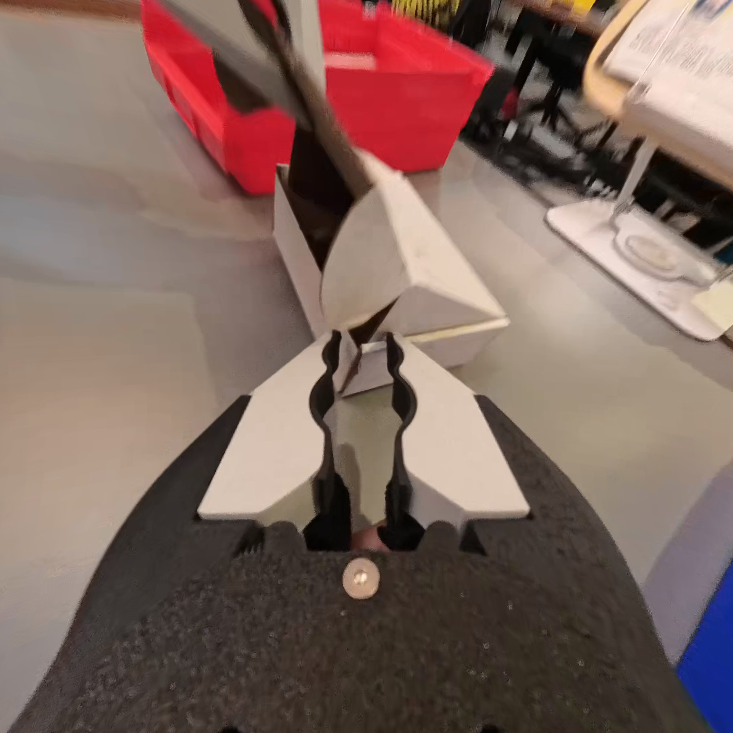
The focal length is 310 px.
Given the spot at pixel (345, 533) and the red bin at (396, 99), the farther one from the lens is the red bin at (396, 99).
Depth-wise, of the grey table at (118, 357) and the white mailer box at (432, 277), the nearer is the white mailer box.
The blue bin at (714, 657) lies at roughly 147 millimeters from the camera.
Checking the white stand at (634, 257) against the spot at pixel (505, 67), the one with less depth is the white stand at (634, 257).
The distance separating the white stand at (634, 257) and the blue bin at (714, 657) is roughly 373 millimeters.
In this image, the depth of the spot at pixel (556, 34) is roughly 1913 millimeters.
